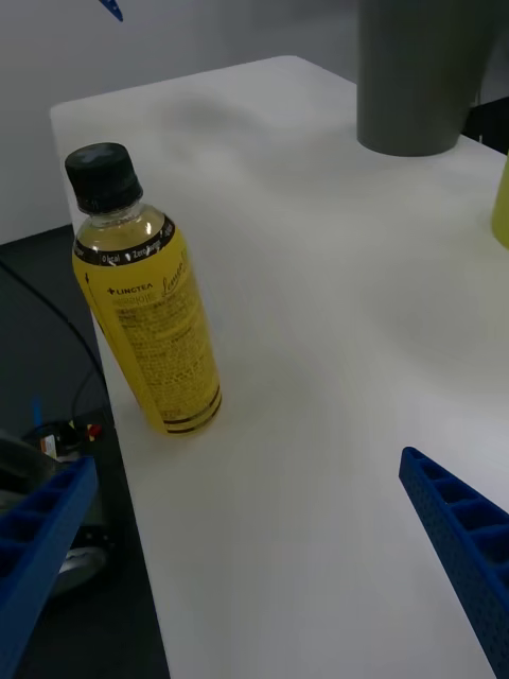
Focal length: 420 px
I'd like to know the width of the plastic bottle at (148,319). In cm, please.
Approximately 6.0cm
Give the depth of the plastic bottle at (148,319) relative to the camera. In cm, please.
Approximately 22.7cm
